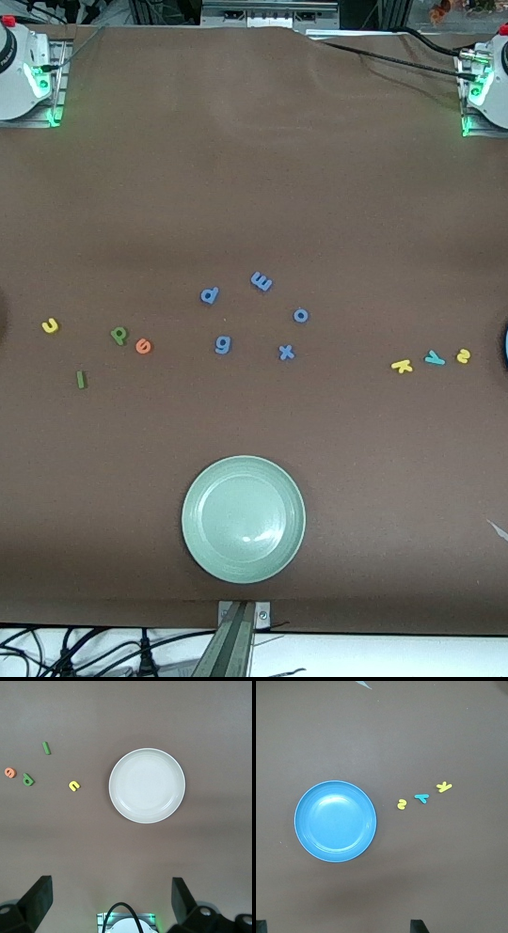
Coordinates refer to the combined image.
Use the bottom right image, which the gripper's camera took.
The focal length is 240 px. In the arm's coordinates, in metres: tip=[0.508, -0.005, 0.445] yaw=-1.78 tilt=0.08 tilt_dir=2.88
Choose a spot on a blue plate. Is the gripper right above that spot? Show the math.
Blue plate: at (335, 821)
Spot straight below the gripper: (351, 828)
Offset right in the picture ≈ -0.041 m
Offset up in the picture ≈ 0.019 m
Picture right, in the arm's axes = (cos(yaw), sin(yaw)) = (cos(-1.78), sin(-1.78)) = (-0.208, -0.978)
Picture up, in the arm's axes = (-sin(yaw), cos(yaw)) = (0.978, -0.208)
Move = offset right × picture right + offset up × picture up = -0.041 × (-0.208, -0.978) + 0.019 × (0.978, -0.208) = (0.027, 0.036) m
New position = tip + move = (0.508, -0.005) + (0.027, 0.036) = (0.535, 0.031) m
Distance to move = √(0.027² + 0.036²) = 0.045 m
Lined up (within 0.02 m)? 0.045 ≥ 0.02, so no
